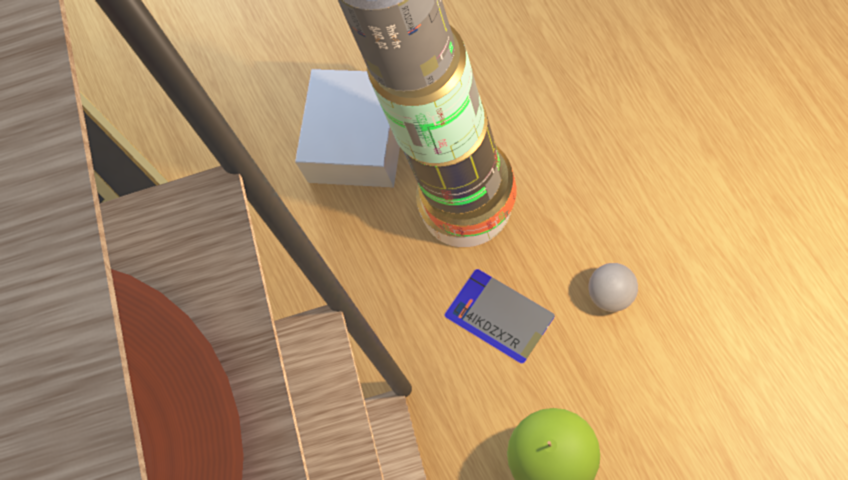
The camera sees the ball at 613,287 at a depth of 1136 mm.
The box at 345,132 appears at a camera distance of 1225 mm.
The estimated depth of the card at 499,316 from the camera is 1188 mm.
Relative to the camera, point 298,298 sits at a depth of 1228 mm.
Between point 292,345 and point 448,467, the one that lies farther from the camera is point 448,467.
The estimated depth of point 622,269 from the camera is 1145 mm.
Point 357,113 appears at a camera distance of 1230 mm.
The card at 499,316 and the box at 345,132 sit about 221 mm from each other.
